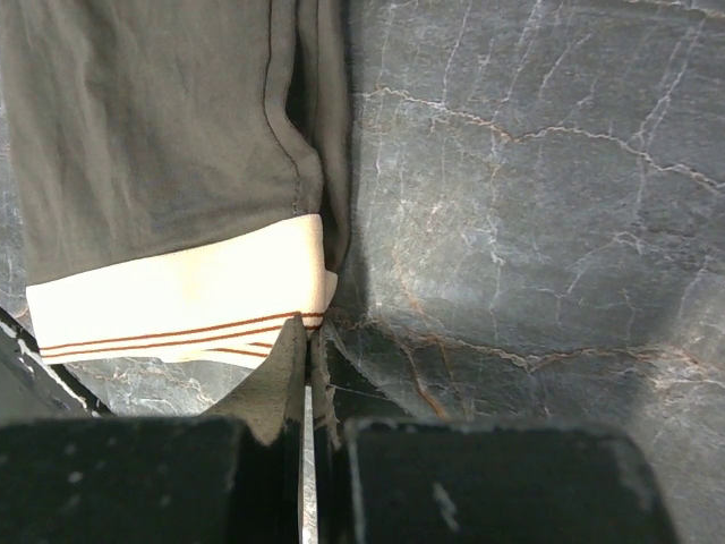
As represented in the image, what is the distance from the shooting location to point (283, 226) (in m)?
0.147

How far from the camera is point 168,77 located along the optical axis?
0.167 m

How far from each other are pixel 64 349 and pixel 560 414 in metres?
0.192

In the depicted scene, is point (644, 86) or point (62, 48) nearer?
point (644, 86)

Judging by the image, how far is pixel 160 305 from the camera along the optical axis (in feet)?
0.571

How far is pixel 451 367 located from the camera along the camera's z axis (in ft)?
0.448

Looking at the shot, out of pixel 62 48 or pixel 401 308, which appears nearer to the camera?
pixel 401 308

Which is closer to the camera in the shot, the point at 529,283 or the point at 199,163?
the point at 529,283

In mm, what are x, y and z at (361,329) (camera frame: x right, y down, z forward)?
(-1, 17, 148)

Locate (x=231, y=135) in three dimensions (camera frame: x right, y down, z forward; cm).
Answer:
(-4.3, -4.4, 15.6)

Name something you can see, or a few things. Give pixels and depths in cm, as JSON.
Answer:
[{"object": "tan waistband", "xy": [178, 300], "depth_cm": 17.0}]

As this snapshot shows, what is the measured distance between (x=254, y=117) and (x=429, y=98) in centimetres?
5.4

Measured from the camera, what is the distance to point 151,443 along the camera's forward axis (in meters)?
0.032

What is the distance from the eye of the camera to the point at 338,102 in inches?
5.68

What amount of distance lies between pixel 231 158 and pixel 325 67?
0.041 m

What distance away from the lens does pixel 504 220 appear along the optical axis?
0.422 feet

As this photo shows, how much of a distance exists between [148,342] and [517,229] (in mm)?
134

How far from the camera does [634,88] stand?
0.378 feet
